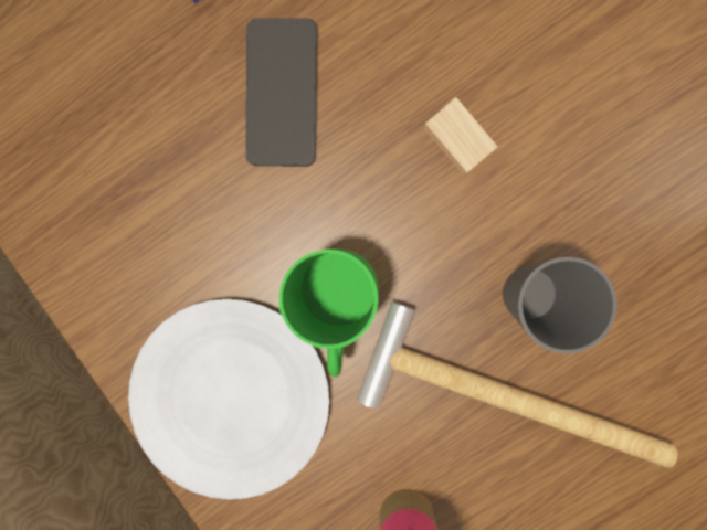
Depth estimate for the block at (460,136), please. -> 0.484 meters
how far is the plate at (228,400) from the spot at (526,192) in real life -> 0.394 meters
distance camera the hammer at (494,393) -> 0.487 meters
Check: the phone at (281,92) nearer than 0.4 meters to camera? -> no
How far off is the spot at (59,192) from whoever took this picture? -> 0.532 meters
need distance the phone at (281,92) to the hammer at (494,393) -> 0.387 meters
